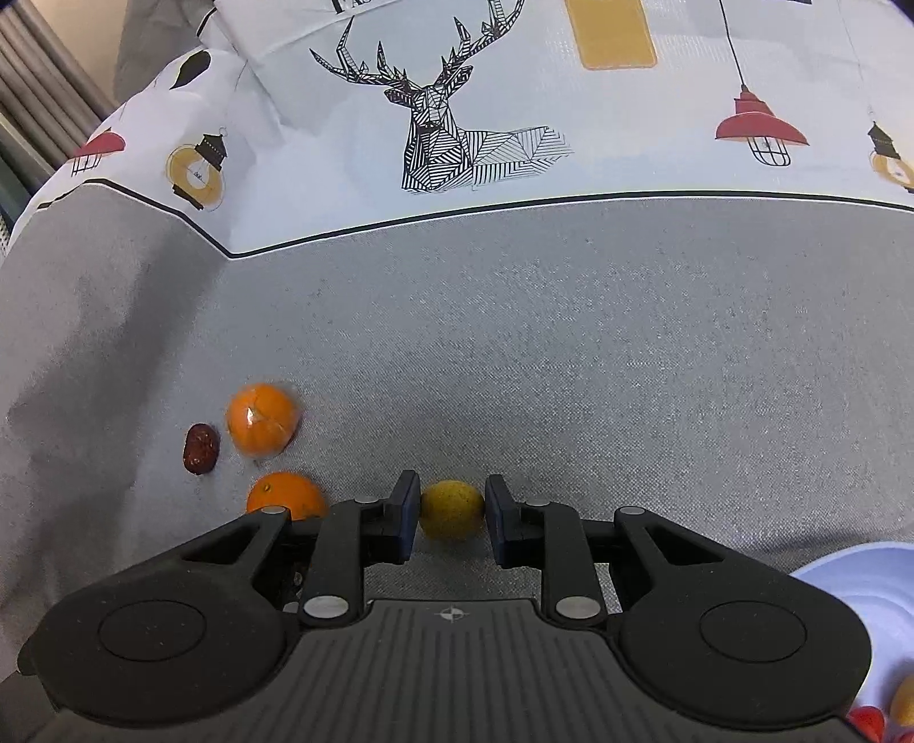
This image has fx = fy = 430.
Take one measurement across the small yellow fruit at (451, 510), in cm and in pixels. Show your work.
Physical size ≈ 2.0 cm
Endpoints: (450, 540), (453, 480)
Apparent size = √((453 − 450)² + (540 − 480)²) = 60 px
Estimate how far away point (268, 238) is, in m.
0.310
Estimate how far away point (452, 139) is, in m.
0.287
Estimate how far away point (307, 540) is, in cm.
8.5
